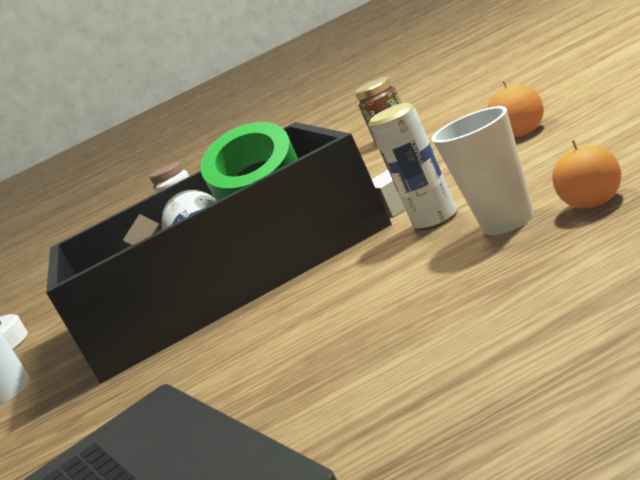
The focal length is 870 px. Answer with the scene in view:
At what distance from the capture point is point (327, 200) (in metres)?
1.002

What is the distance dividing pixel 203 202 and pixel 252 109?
4.988 feet

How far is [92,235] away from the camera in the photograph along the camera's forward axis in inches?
46.45

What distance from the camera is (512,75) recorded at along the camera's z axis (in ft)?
4.825

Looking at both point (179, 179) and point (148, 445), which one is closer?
point (148, 445)

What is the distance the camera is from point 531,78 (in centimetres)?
139.2

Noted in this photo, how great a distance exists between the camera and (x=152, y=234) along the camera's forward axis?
100.4cm

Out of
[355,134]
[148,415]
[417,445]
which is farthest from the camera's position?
[355,134]

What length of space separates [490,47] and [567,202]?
1051mm

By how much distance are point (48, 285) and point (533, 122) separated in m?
0.617

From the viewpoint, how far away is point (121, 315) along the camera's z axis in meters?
0.961

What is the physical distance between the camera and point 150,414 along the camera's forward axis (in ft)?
2.618

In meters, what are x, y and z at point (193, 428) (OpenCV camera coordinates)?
(-0.106, 0.158, 0.732)

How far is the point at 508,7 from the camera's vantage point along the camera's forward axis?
2.182 metres

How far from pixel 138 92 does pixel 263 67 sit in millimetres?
889

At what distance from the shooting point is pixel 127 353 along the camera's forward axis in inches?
38.20

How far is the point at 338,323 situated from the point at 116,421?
0.228 m

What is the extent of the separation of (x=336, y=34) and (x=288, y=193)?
266.7 centimetres

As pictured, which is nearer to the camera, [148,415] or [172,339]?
[148,415]

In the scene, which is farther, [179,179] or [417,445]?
[179,179]

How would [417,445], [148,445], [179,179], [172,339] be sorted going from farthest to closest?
1. [179,179]
2. [172,339]
3. [148,445]
4. [417,445]

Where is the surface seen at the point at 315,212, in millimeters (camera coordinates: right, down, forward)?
(-5, -32, 1001)

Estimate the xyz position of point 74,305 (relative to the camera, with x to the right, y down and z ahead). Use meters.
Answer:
(-0.266, 0.071, 0.945)
